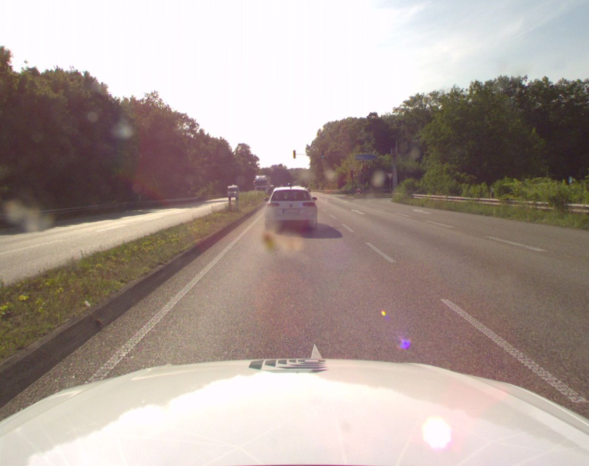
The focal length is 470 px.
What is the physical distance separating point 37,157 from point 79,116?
844 centimetres

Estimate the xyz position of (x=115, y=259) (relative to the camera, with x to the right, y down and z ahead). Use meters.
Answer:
(-3.18, 0.44, 8.26)

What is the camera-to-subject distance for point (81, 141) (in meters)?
38.1

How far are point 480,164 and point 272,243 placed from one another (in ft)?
111

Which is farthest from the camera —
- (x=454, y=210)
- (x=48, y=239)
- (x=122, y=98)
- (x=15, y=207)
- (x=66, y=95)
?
(x=122, y=98)

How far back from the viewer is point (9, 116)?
29.2 m

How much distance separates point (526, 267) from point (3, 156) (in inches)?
1379

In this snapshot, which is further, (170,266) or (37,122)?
(37,122)

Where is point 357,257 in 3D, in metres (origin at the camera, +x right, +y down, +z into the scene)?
(1.30, 0.48, 10.00)

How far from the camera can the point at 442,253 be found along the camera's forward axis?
34.5 ft

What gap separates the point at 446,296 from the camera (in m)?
6.52

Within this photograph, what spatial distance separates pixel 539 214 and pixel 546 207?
1.96ft

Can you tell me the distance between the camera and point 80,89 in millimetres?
39712

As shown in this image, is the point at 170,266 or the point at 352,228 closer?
the point at 170,266

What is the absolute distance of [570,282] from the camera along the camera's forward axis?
24.2 feet

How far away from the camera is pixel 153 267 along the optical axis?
7990 millimetres

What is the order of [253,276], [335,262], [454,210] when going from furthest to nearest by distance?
[454,210] > [335,262] > [253,276]

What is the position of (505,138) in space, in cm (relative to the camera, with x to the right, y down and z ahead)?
(1956, -874, 4336)

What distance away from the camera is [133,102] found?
5209 cm

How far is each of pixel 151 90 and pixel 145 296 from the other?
203 ft

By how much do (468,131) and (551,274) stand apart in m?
38.4

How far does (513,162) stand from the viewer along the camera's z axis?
4351cm

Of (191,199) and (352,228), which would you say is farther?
(191,199)
